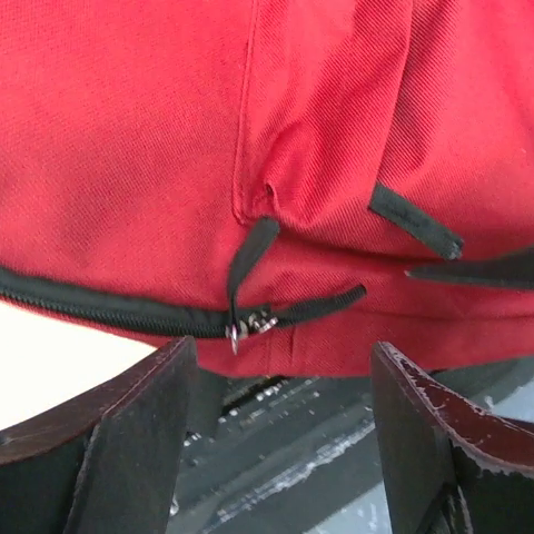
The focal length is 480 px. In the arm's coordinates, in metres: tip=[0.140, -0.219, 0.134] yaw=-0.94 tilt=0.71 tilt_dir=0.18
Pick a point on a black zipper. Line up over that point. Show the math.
Black zipper: at (52, 298)
Where the gripper would land: (242, 302)
Gap right in the image ≈ -0.070 m
Gap up in the image ≈ 0.007 m
Image right, in the arm's axes = (cos(yaw), sin(yaw)) = (cos(-0.94), sin(-0.94)) = (0.590, -0.808)
Image up, in the arm's axes = (-sin(yaw), cos(yaw)) = (0.808, 0.590)
Move = gap right · image right + gap up · image up = -0.070 · (0.590, -0.808) + 0.007 · (0.808, 0.590) = (-0.036, 0.061) m
Target = tip + move = (0.140, -0.219) + (-0.036, 0.061) = (0.104, -0.158) m
Distance to move = √((-0.036)² + 0.061²) = 0.071 m
Lined up already (within 0.02 m)? 0.071 ≥ 0.02, so no
